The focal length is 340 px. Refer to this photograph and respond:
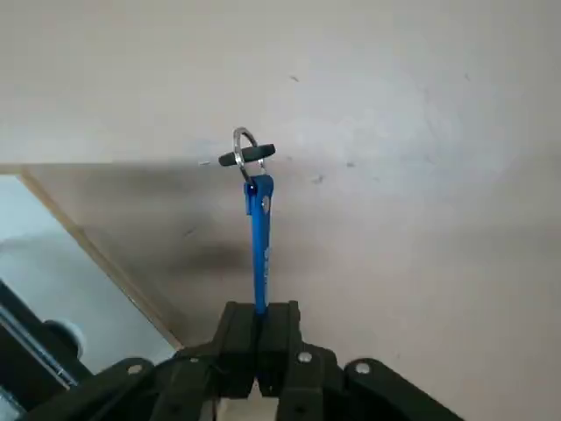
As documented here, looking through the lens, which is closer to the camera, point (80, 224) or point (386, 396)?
point (386, 396)

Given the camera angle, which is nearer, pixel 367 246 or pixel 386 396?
pixel 386 396

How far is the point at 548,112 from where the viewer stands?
331 mm

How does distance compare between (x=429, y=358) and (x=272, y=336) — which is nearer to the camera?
(x=272, y=336)

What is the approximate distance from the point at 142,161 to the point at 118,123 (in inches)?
1.78

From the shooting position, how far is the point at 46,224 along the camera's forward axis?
33.2 centimetres

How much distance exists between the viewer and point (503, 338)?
37.3 cm

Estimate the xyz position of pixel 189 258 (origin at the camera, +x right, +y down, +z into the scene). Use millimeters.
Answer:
(-101, 48, 368)

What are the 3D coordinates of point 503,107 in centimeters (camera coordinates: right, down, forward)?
(21.8, -10.5, 33.2)

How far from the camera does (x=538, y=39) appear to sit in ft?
1.05

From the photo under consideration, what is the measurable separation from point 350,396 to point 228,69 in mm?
317

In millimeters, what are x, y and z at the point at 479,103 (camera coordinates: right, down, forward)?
(194, -110, 332)

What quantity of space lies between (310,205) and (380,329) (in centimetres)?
16.0

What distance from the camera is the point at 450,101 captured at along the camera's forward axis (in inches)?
13.08

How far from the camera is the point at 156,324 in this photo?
373 mm

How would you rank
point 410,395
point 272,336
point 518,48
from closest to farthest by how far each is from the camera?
point 410,395 → point 272,336 → point 518,48

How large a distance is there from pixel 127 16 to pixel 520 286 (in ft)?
1.61

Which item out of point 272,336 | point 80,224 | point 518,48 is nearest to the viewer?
point 272,336

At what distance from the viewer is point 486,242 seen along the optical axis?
0.35m

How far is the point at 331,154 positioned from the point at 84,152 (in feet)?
0.84

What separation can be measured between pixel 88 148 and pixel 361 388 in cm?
36.3

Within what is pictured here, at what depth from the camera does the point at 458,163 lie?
0.34m

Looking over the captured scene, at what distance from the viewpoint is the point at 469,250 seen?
35.7 cm
